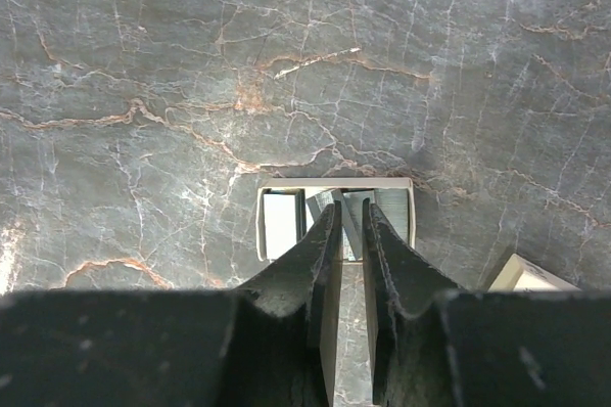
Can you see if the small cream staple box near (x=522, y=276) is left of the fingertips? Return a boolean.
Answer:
false
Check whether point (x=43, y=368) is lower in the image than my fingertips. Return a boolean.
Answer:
true
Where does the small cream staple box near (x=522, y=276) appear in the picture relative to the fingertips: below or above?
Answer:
below
